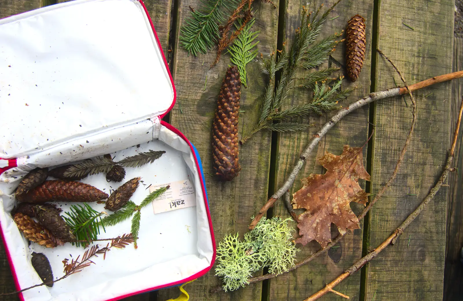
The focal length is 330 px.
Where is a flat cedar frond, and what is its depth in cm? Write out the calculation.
Position in the image: (289, 79)
Opposite edges: (277, 130), (338, 0)
Size in the image = √((338 - 277)² + (130 - 0)²) = 144 px
Physical size ≈ 18.1 cm
Distance = focal length × physical size / size in the image = 330 × 18.1 / 144 = 41.5 cm
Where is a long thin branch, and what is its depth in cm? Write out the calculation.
Position in the image: (366, 208)
Opposite edges: (216, 291), (416, 107)
Size in the image = √((416 - 216)² + (291 - 107)²) = 272 px
Physical size ≈ 35.5 cm
Distance = focal length × physical size / size in the image = 330 × 35.5 / 272 = 43.1 cm
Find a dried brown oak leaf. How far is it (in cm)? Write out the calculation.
Position in the image: (331, 197)
Opposite edges: (304, 244), (357, 148)
Size in the image = √((357 - 304)² + (244 - 148)²) = 110 px
Physical size ≈ 14.1 cm
Distance = focal length × physical size / size in the image = 330 × 14.1 / 110 = 42.3 cm
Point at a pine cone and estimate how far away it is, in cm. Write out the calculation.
Position in the image: (227, 127)
Opposite edges: (223, 180), (231, 66)
Size in the image = √((231 - 223)² + (180 - 66)²) = 114 px
Physical size ≈ 13.4 cm
Distance = focal length × physical size / size in the image = 330 × 13.4 / 114 = 38.8 cm
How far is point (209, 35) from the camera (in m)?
0.40
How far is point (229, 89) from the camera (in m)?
0.38
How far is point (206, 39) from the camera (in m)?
0.40
